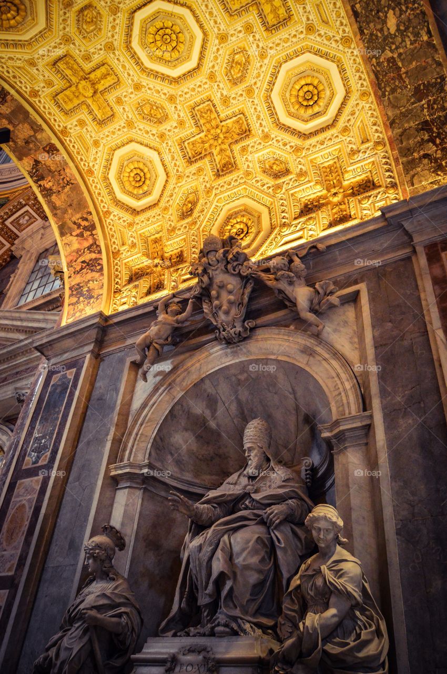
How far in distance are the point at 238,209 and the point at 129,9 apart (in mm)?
3188

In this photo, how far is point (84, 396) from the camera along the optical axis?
755 centimetres

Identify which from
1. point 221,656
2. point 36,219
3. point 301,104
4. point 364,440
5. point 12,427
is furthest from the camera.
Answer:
point 36,219

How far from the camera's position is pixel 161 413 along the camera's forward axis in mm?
6898

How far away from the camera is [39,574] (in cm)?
623

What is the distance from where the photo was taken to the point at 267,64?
768 centimetres

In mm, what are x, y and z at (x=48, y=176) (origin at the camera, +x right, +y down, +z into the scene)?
(-2945, -2689, 9055)

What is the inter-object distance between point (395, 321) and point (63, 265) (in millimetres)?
5831

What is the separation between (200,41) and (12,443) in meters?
6.47

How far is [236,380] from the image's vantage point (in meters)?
6.88

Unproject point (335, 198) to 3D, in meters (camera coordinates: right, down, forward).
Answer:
(1.55, -1.91, 7.47)

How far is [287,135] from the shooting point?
7973 mm

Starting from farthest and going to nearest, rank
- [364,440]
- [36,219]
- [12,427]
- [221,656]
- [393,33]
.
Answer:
[36,219]
[12,427]
[393,33]
[364,440]
[221,656]

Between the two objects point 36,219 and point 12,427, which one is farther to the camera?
point 36,219

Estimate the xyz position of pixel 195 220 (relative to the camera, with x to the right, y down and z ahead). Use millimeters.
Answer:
(-442, -1867, 8641)

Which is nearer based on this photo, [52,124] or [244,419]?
[244,419]

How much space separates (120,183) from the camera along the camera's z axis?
8961 millimetres

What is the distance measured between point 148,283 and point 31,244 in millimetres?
7340

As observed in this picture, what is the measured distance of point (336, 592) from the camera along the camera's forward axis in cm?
372

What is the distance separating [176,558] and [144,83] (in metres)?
6.78

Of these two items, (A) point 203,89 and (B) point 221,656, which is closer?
(B) point 221,656

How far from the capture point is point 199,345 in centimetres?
725

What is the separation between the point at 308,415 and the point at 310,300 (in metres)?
1.36
